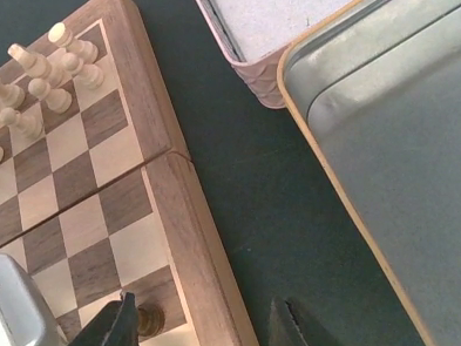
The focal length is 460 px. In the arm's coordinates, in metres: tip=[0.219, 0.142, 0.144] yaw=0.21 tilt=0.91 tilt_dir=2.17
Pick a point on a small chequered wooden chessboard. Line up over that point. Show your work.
Small chequered wooden chessboard: pixel (96, 205)
Spot straight below the gripper: (334, 333)
Offset right in the image ≈ -0.122 m
Offset up in the image ≈ 0.071 m
Image right, in the arm's axes = (cos(yaw), sin(yaw)) = (cos(0.21), sin(0.21)) = (0.978, 0.208)
Image up, in the arm's axes = (-sin(yaw), cos(yaw)) = (-0.208, 0.978)
Move = offset right · image right + offset up · image up = -0.122 · (0.978, 0.208) + 0.071 · (-0.208, 0.978) = (-0.134, 0.044) m
New position = tip + move = (0.219, 0.142) + (-0.134, 0.044) = (0.085, 0.186) m
Length of the move = √((-0.134)² + 0.044²) = 0.141 m
Lined up before the move (within 0.02 m)? 0.141 ≥ 0.02, so no
